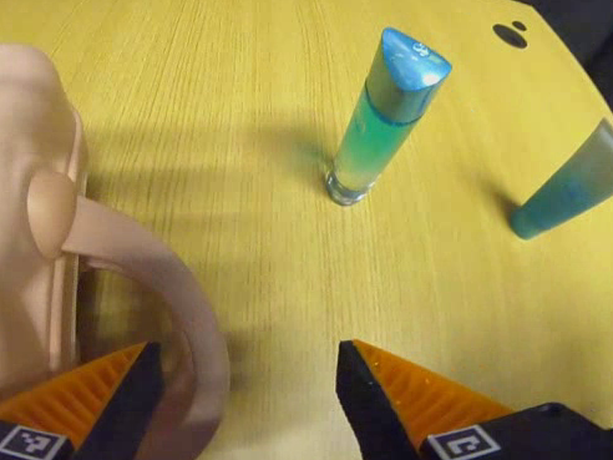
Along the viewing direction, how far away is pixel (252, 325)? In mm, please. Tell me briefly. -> About 246 millimeters from the camera.
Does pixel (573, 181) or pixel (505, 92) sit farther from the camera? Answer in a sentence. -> Pixel (505, 92) is the farther one.
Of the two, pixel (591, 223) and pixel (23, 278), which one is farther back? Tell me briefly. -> Pixel (591, 223).
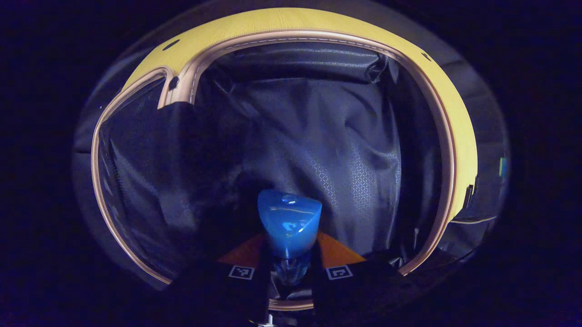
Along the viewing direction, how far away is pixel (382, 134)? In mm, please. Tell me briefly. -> About 159 millimeters from the camera.
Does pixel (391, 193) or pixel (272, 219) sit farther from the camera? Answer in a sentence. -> Pixel (391, 193) is the farther one.
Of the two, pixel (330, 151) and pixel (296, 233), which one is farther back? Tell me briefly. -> Pixel (330, 151).
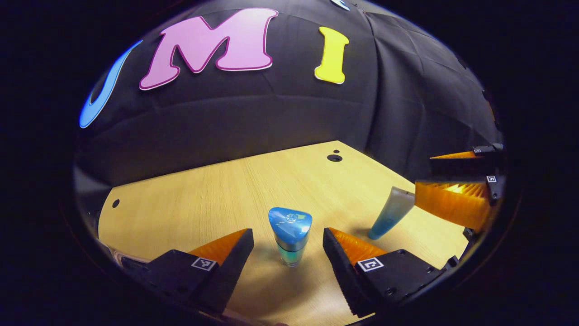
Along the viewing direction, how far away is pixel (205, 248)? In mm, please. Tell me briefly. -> About 83 millimeters from the camera.
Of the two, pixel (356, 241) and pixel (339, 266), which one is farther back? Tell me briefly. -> Pixel (356, 241).
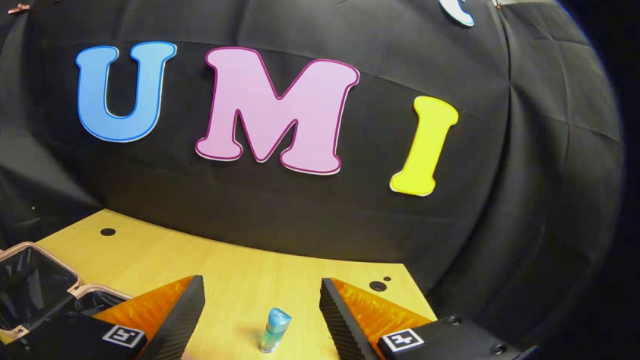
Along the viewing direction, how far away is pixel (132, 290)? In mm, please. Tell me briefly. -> About 387 millimeters from the camera.
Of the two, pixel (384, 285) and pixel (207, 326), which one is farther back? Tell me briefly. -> Pixel (384, 285).
